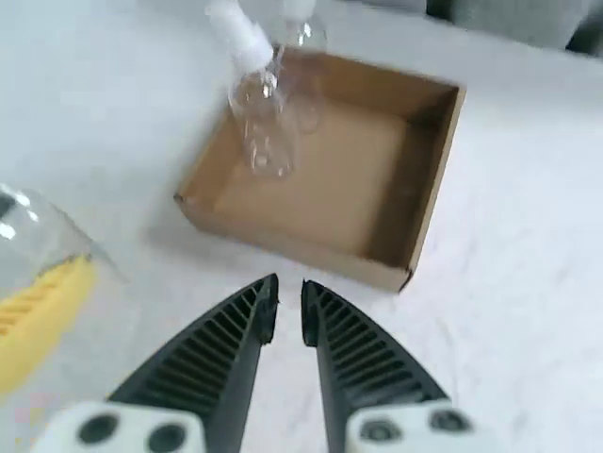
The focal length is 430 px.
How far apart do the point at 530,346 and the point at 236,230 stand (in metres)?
0.206

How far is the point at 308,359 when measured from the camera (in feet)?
0.919

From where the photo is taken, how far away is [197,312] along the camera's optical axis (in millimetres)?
295

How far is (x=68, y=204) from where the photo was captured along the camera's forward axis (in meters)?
0.334

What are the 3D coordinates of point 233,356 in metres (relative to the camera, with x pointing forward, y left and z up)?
(0.100, 0.015, -0.032)

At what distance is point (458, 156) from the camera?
33.4cm

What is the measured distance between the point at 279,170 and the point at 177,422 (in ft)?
0.858

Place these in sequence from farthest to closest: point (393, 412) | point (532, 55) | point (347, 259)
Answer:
point (532, 55)
point (347, 259)
point (393, 412)

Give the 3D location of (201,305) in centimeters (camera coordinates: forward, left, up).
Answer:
(29.7, 6.6, -5.9)

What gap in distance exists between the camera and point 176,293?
30.1cm

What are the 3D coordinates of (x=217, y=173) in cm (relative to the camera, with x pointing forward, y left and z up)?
(30.6, 5.7, 3.4)

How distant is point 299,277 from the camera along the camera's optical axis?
0.301 m

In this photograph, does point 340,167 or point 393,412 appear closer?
point 393,412

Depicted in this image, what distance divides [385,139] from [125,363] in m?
0.247

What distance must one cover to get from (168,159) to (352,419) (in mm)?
308

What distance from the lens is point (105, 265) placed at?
312 millimetres

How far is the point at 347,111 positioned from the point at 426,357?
193 mm

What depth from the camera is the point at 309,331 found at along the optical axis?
12.4 centimetres

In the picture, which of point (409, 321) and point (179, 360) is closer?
point (179, 360)

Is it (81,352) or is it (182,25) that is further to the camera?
(182,25)

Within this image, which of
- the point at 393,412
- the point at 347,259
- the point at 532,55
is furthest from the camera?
the point at 532,55

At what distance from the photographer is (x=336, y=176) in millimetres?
329

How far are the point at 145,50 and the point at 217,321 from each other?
352 millimetres
